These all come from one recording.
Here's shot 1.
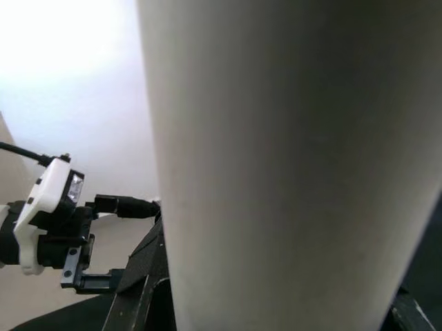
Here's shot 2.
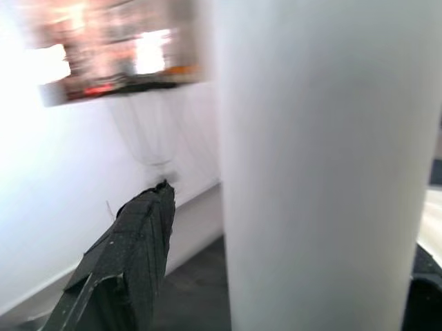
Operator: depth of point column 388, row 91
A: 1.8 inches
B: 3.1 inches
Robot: A
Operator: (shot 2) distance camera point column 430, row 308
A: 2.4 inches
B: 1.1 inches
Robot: A
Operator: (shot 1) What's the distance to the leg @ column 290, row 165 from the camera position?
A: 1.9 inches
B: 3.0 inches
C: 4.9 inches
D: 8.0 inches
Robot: A
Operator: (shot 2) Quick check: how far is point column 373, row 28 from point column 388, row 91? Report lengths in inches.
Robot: 0.4 inches
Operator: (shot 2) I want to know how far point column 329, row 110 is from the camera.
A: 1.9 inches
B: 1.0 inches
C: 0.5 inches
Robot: A
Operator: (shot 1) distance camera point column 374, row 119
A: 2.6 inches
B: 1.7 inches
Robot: B
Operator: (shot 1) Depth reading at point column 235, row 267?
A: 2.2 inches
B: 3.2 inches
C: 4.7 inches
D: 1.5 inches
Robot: A
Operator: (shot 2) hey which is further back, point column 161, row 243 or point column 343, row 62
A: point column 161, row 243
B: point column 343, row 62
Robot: A
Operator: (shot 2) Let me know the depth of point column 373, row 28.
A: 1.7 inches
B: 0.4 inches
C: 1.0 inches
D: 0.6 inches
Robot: A
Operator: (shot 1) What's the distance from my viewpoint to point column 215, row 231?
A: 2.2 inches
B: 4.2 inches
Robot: A
